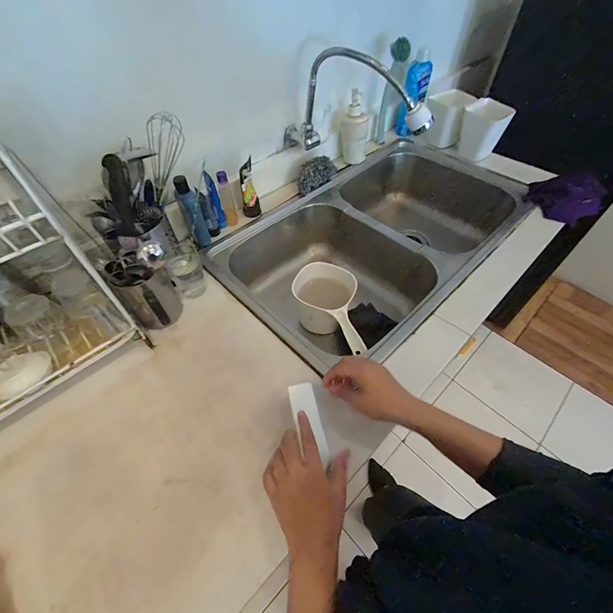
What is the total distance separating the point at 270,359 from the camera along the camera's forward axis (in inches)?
21.12

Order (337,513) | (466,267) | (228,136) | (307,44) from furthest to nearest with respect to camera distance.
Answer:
1. (228,136)
2. (307,44)
3. (466,267)
4. (337,513)

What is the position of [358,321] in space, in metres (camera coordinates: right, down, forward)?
(0.133, 0.037, 0.777)

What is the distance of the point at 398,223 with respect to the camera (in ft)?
3.57

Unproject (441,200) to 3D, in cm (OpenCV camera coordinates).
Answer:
(42.0, -33.0, 94.7)

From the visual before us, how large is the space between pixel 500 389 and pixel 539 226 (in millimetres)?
1075

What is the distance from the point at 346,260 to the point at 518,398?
4.216ft

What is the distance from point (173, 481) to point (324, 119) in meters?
0.85

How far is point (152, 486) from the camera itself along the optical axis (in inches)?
16.70

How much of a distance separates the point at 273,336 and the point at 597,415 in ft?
5.29

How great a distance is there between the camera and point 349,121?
0.83 metres

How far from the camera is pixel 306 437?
0.39m

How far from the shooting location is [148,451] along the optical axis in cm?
45.1

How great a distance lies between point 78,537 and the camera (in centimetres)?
38.4

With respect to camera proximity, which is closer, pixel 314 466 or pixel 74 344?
pixel 314 466

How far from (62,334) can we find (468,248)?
1053 millimetres

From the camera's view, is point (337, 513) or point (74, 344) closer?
point (337, 513)

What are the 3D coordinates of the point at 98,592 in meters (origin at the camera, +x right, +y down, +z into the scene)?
(-0.241, 0.332, 0.355)

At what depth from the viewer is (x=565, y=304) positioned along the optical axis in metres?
1.63

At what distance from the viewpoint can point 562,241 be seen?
98.9 cm

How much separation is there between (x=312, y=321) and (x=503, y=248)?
596 millimetres

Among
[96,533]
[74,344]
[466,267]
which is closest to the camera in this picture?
[96,533]

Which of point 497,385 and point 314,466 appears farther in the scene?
point 497,385
